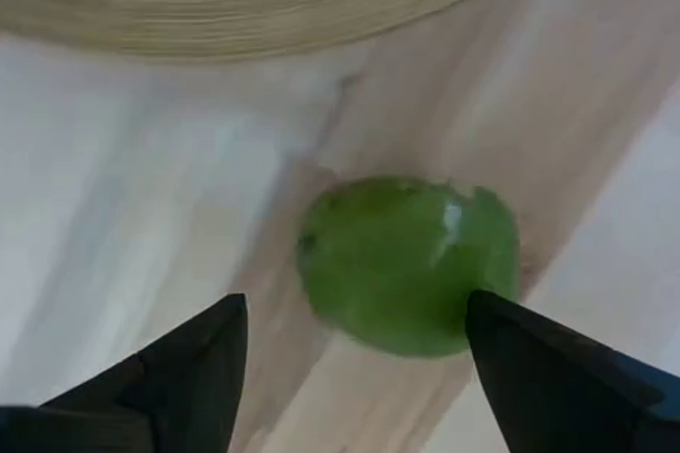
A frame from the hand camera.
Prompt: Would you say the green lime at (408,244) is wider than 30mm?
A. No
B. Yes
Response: B. Yes

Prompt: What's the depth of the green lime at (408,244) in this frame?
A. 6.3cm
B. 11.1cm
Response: B. 11.1cm

